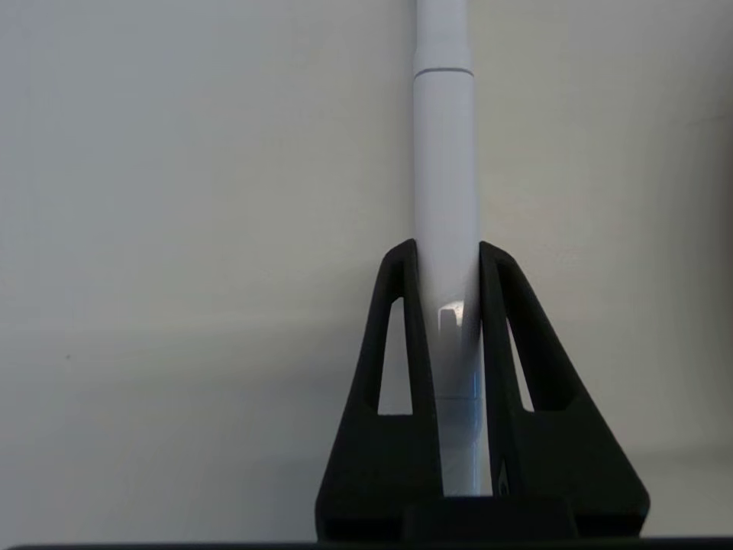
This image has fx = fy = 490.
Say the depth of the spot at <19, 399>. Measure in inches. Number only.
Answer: 5.4
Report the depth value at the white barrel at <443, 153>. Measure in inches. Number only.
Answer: 4.7
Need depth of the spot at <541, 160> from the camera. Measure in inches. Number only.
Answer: 5.3
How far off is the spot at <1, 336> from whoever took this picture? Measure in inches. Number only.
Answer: 5.5
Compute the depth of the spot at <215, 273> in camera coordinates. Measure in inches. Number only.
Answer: 5.4
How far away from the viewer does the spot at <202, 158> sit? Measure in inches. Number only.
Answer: 5.6
